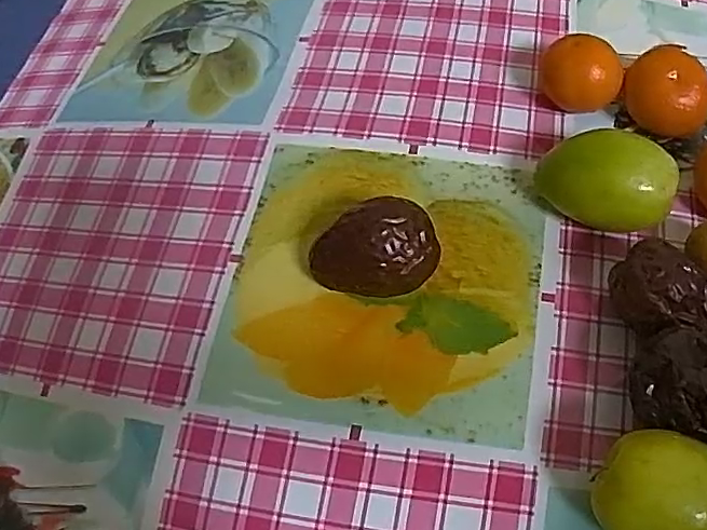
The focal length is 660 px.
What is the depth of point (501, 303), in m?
0.234
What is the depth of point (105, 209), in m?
0.257
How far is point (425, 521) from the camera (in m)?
0.204
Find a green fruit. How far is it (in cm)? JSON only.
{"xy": [664, 498], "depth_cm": 17.2}
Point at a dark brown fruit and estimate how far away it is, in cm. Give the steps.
Location: (382, 249)
Opposite edges: (311, 247), (439, 247)
Size in the image = 439 - 311 = 128 px
Actual size: about 4.4 cm
Distance from the camera = focal length * actual size / size in the image = 660 * 4.4 / 128 = 22.7 cm
